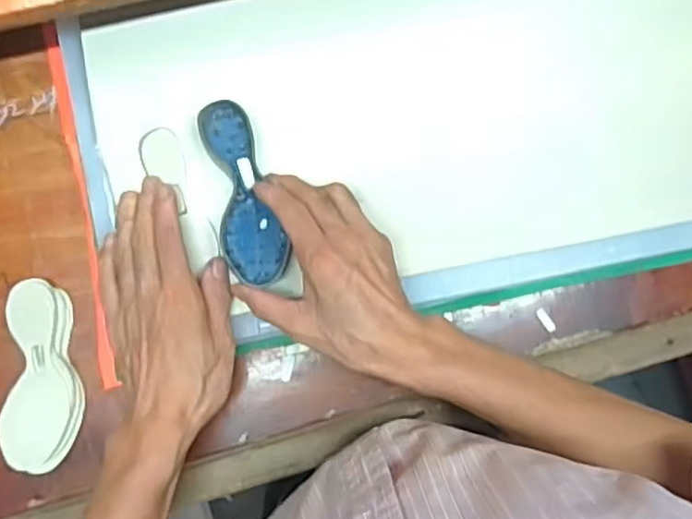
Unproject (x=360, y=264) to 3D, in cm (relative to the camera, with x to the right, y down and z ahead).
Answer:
(1.0, 0.3, 42.6)

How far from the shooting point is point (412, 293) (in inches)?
20.21

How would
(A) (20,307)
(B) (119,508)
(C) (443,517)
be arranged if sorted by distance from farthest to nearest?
(A) (20,307)
(B) (119,508)
(C) (443,517)

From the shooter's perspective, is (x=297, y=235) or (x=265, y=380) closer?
(x=297, y=235)

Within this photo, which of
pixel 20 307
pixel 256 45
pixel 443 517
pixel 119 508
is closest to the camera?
pixel 443 517

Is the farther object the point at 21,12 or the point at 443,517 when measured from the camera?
the point at 21,12

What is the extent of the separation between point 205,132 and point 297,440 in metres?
0.246

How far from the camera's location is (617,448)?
39.2 cm

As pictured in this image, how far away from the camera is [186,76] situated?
57.4cm

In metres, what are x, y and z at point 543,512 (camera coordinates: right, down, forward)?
(0.094, 0.121, 0.304)

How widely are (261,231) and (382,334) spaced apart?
4.88 inches

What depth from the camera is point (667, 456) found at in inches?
15.14

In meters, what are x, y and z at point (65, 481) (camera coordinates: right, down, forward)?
(-0.223, 0.177, 0.531)

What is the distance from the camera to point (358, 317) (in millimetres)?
421

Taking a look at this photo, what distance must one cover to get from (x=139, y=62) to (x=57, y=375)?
0.261m

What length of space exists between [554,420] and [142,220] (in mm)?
313

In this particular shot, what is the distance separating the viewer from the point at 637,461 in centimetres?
38.8

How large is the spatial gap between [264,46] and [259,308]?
28.4 cm

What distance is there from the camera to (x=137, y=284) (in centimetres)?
46.6

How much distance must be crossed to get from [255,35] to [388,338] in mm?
335

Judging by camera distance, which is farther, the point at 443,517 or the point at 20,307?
the point at 20,307

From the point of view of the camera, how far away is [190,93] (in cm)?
58.4

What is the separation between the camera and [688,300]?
566mm
